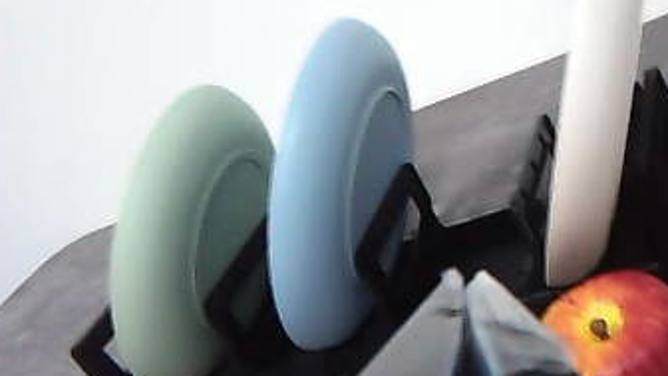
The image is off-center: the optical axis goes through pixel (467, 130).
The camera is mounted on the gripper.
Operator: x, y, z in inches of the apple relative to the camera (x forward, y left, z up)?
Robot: 13.9, -2.7, -3.4
